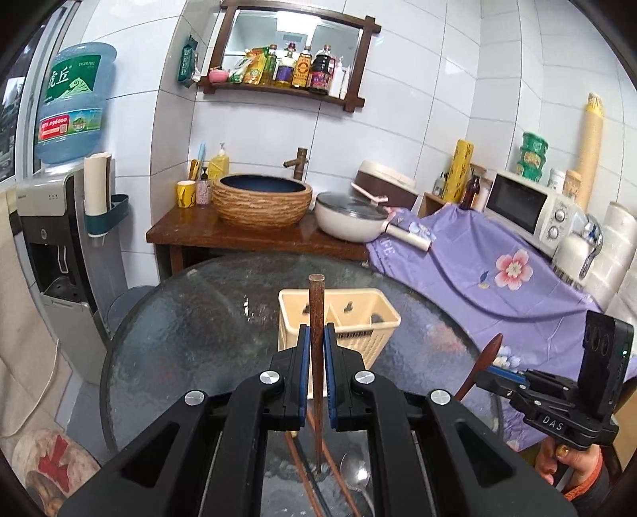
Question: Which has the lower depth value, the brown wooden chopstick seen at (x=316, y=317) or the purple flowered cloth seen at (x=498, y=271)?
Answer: The brown wooden chopstick.

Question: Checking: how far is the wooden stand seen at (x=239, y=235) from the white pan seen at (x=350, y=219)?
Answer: 37.5cm.

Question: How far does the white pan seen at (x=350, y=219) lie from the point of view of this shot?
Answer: 80.6cm.

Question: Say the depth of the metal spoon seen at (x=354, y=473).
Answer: 21.9cm.

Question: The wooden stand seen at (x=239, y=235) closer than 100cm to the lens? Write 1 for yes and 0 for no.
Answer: 1

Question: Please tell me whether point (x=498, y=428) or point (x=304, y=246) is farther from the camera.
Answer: Point (x=304, y=246).

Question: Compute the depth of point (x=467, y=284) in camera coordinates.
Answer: 78.5cm.

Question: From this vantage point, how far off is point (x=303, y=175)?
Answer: 113.6cm.

